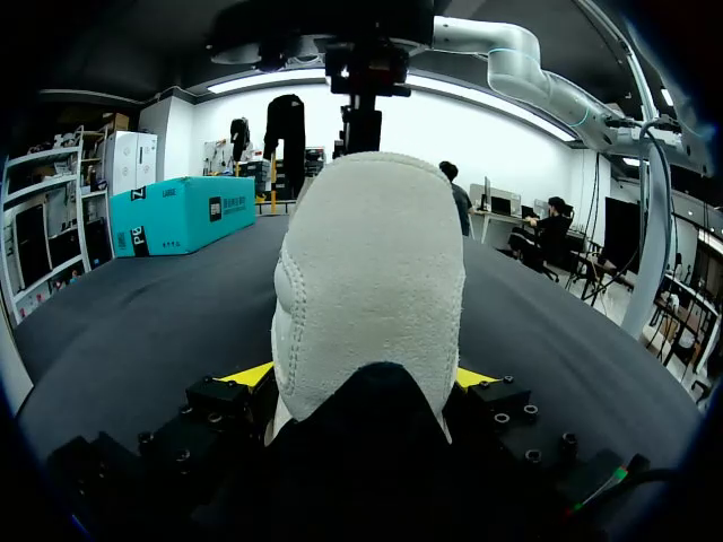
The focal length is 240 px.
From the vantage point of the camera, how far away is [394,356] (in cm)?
6.5

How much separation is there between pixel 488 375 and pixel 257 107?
12.548 feet

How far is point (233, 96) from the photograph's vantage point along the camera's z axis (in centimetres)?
246.0

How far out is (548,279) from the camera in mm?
335

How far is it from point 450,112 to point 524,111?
1267mm

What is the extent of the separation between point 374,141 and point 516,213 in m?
3.890

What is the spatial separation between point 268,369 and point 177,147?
4022mm

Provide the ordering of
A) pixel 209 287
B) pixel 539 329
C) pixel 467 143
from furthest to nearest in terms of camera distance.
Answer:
1. pixel 467 143
2. pixel 209 287
3. pixel 539 329

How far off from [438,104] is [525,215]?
207.1cm

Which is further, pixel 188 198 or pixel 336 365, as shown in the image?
pixel 188 198

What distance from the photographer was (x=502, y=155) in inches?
112.83

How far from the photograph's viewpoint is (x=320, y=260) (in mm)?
67

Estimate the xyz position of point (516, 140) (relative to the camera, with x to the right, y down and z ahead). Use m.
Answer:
(2.529, -2.187, 2.747)

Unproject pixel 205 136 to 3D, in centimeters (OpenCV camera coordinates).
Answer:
(-238.4, -217.3, 263.4)

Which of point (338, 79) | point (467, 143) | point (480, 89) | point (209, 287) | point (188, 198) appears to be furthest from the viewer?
point (467, 143)

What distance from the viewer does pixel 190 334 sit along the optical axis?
0.165m

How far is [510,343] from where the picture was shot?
17.3cm

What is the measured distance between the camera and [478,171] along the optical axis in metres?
2.977

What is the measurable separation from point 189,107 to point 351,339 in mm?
4455

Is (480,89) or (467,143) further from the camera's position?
(467,143)

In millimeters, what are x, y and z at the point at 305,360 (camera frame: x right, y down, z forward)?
(-16, 25, 66)

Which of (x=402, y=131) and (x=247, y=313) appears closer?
(x=247, y=313)

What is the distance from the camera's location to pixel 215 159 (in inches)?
108.21
